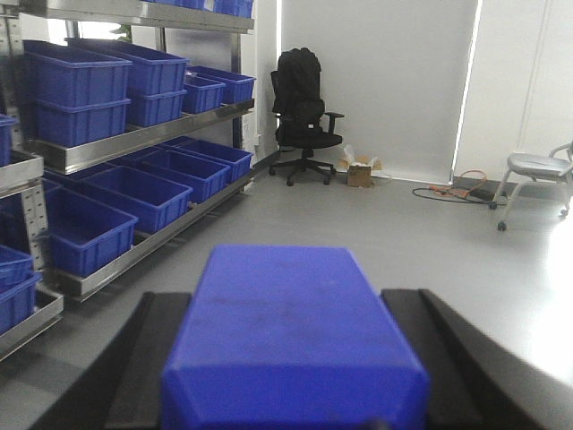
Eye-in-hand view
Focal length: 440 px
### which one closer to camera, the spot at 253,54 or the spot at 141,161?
The closer one is the spot at 141,161.

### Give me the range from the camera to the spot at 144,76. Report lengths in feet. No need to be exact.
6 feet, roughly.

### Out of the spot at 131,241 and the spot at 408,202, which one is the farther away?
The spot at 408,202 is farther.

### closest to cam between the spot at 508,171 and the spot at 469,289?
the spot at 469,289

